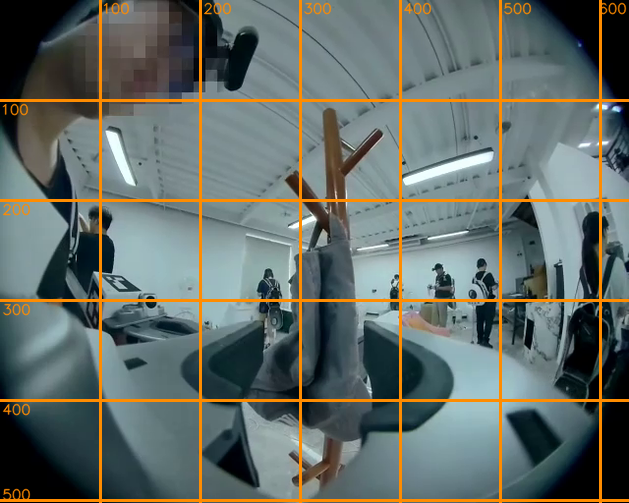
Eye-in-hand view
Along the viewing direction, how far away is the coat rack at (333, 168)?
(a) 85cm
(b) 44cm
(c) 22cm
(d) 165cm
c

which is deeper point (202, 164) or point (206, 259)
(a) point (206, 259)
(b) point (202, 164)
a

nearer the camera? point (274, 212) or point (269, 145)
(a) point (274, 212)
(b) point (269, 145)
b

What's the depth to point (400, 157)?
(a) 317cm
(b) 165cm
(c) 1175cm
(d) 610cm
b

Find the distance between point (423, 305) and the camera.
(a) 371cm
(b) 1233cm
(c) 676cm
a

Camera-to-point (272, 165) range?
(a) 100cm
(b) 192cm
b

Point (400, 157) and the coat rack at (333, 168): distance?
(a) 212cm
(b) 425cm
a

